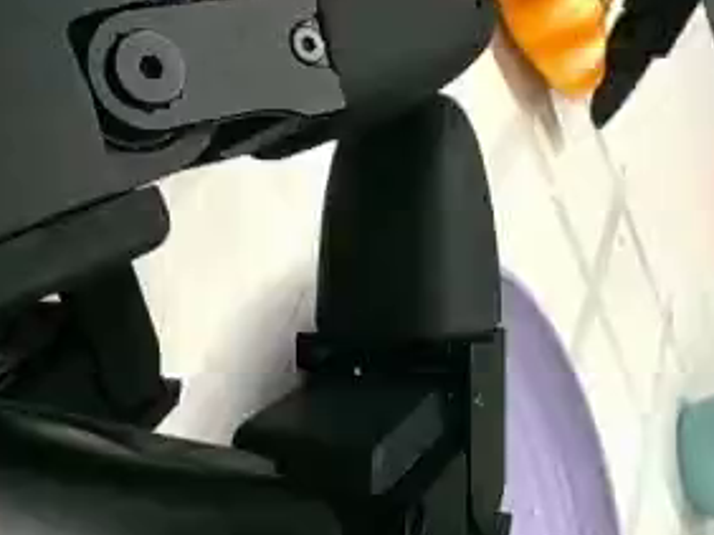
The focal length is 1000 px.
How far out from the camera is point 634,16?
0.337m

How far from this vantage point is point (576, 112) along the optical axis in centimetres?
41.6

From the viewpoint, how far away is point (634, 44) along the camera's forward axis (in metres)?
0.339

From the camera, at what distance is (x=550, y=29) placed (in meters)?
0.354
